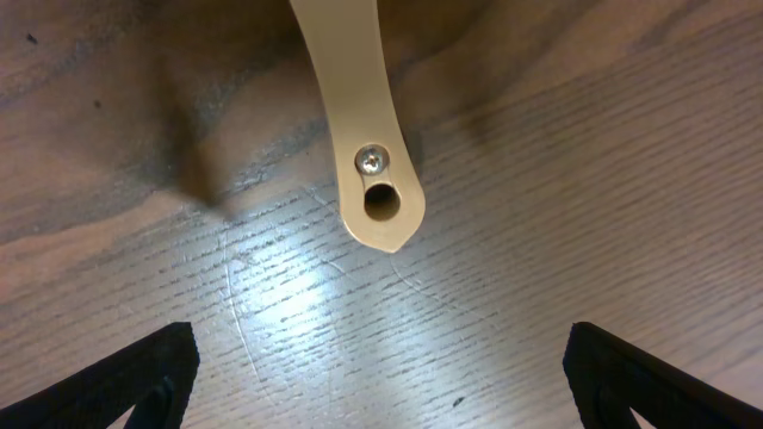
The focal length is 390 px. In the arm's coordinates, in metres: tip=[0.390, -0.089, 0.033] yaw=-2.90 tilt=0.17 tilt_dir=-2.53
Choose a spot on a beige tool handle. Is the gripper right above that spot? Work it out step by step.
Beige tool handle: at (383, 204)
Going straight down, the gripper lands at: (358, 268)
Error right in the image ≈ 0.006 m
Error up in the image ≈ 0.027 m
Image right, in the arm's axes = (cos(yaw), sin(yaw)) = (cos(-2.90), sin(-2.90)) = (-0.971, -0.239)
Image up, in the arm's axes = (-sin(yaw), cos(yaw)) = (0.239, -0.971)
Move = error right · image right + error up · image up = 0.006 · (-0.971, -0.239) + 0.027 · (0.239, -0.971) = (0.001, -0.028) m
Goal = tip + move = (0.390, -0.089) + (0.001, -0.028) = (0.391, -0.117) m
Distance to move = √(0.001² + (-0.028)²) = 0.028 m
Lined up (within 0.02 m)? 0.028 ≥ 0.02, so no
